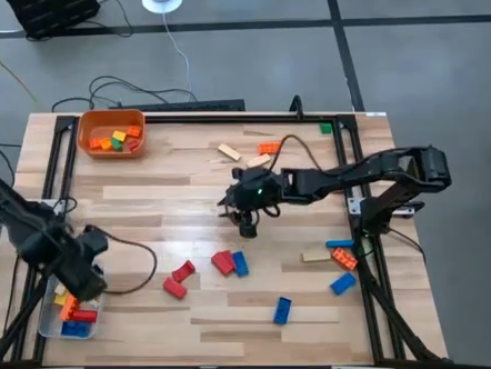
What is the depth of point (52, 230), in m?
0.62
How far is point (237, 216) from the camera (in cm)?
89.7
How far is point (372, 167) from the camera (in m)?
0.70
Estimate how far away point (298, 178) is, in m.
0.80
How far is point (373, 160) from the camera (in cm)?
70.3
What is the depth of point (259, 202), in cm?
85.3
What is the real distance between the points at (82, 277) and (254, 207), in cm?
43.3
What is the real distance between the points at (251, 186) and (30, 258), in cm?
45.9
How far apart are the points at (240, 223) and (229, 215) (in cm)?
5.9
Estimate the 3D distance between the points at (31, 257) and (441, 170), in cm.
75.7
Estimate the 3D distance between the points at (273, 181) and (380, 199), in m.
0.29
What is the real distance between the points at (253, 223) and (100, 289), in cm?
39.0
